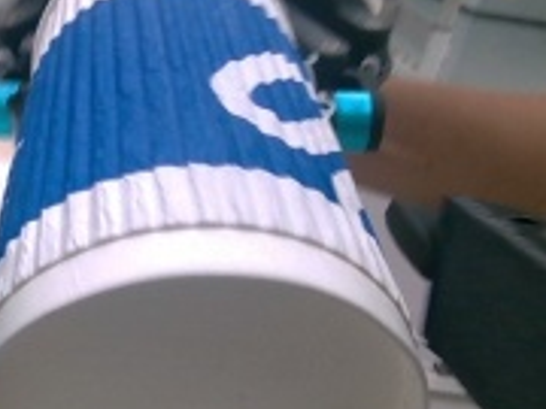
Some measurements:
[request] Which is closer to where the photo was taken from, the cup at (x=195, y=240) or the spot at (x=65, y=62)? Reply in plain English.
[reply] Of the spot at (x=65, y=62) and the cup at (x=195, y=240), the one nearer the lens is the cup at (x=195, y=240).
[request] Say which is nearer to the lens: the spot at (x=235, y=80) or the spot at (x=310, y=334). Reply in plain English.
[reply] When the spot at (x=235, y=80) and the spot at (x=310, y=334) are compared by distance to the camera, the closer is the spot at (x=310, y=334).
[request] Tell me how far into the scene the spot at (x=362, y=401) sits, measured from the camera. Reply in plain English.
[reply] In this image, the depth of the spot at (x=362, y=401) is roughly 8.4cm.
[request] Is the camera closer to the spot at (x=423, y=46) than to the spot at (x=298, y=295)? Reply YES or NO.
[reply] NO
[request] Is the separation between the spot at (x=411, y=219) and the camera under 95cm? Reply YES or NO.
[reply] YES
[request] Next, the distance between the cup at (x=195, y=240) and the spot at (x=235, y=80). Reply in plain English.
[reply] The Euclidean distance from the cup at (x=195, y=240) to the spot at (x=235, y=80) measures 3.7cm.
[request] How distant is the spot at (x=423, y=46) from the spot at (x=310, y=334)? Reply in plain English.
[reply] The estimated distance from the spot at (x=423, y=46) to the spot at (x=310, y=334) is 361.2cm.
